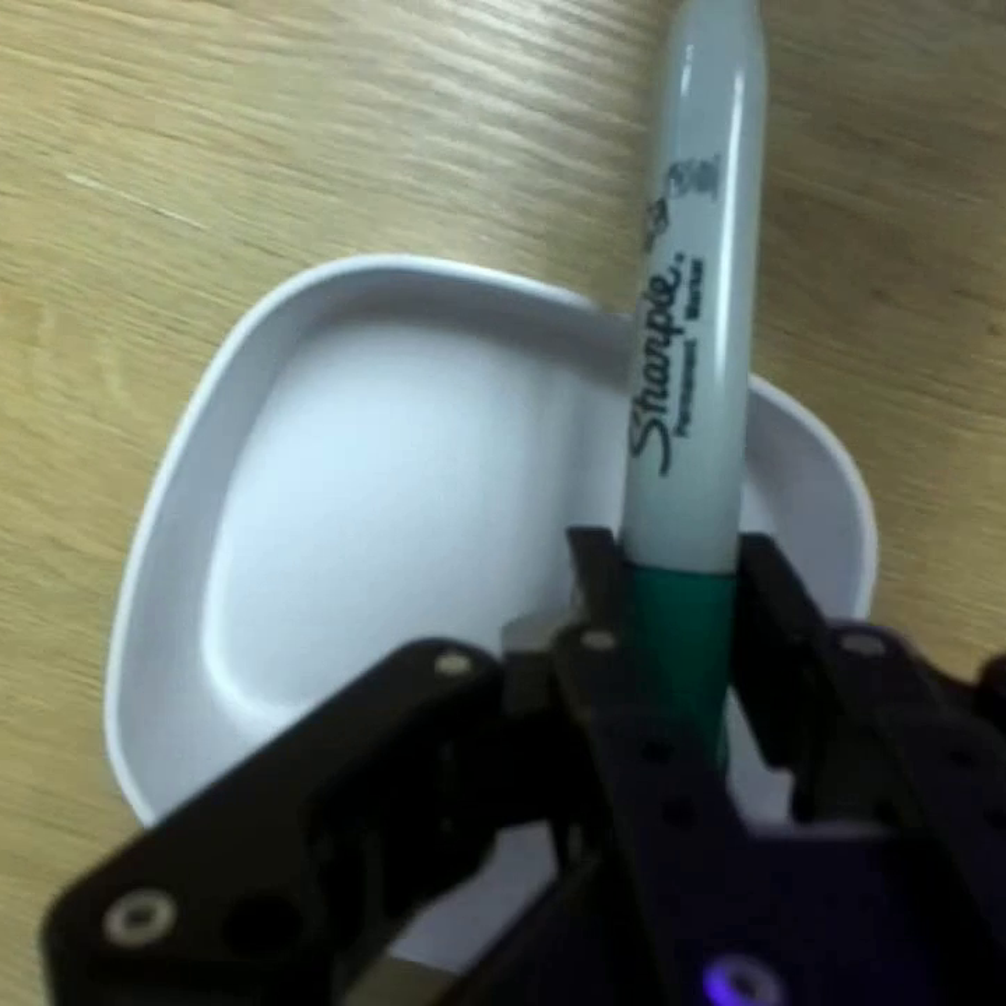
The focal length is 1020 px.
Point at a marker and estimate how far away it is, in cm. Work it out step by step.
Pixel: (702, 211)
Endpoints: (632, 372), (748, 380)
Span in the image = √((748 − 632)² + (380 − 372)²) = 116 px
Physical span ≈ 1.7 cm
Depth = focal length × physical span / span in the image = 1020 × 1.7 / 116 = 14.9 cm
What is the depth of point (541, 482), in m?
0.299
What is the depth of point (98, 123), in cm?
29.1
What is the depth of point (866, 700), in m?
0.114
